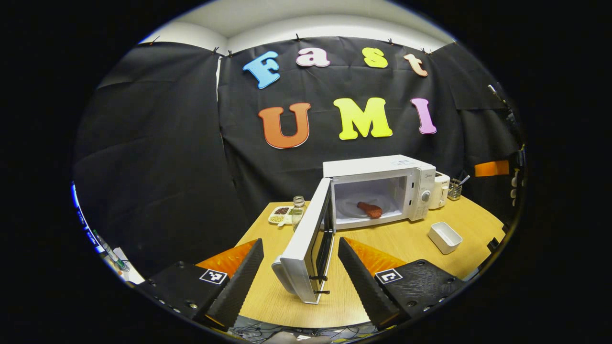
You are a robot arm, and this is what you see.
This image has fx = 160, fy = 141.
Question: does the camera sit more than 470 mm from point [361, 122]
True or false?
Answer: True

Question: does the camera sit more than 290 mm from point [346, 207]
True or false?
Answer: True

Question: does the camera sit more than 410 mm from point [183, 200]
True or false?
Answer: True

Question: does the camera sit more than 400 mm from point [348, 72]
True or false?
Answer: True

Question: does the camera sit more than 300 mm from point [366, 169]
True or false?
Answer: True

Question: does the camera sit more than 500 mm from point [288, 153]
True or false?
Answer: True

